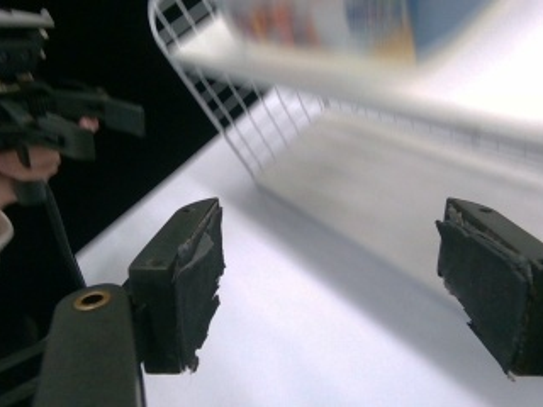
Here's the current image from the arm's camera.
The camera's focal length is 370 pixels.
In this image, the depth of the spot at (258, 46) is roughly 27.2 centimetres.
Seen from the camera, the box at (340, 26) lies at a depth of 18.8 centimetres.
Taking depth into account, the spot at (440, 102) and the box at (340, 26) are 6.8 centimetres apart.
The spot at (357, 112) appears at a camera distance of 48.8 centimetres.
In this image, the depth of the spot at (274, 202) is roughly 47.2 centimetres.
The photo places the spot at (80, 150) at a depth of 27.1 centimetres.
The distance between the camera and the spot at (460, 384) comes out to 25.2 centimetres.
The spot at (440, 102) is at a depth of 15.9 centimetres.
